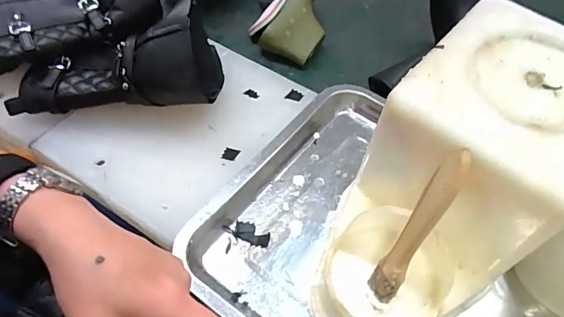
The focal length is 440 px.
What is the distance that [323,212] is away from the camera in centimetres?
42.1

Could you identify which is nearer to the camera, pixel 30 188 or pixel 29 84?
pixel 30 188

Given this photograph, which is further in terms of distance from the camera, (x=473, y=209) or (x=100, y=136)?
(x=100, y=136)

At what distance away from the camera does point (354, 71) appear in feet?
2.068

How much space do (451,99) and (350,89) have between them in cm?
22.0

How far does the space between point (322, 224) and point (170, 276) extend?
18.2 cm

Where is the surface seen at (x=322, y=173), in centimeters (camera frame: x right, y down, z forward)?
(4.1, 1.5, 45.0)

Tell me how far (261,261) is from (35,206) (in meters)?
0.190

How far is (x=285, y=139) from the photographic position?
0.453 meters

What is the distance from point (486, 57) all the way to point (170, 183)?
293mm

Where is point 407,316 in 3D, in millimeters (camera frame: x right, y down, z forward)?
(88, 111, 316)

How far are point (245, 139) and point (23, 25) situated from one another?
248 millimetres

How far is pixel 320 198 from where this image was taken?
0.430m

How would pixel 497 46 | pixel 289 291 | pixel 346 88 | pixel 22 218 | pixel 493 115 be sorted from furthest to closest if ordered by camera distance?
1. pixel 346 88
2. pixel 289 291
3. pixel 497 46
4. pixel 493 115
5. pixel 22 218

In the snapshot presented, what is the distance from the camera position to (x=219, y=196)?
414mm

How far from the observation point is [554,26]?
13.16 inches

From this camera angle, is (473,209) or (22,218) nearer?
(22,218)

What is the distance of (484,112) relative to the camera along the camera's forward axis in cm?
28.2

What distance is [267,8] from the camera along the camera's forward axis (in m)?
0.649

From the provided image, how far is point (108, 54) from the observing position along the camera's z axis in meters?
0.456

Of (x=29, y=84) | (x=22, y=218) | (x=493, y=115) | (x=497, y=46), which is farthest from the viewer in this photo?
(x=29, y=84)

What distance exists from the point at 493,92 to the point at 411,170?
0.072m

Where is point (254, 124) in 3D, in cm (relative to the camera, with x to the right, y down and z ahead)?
(-3.0, -3.7, 48.4)
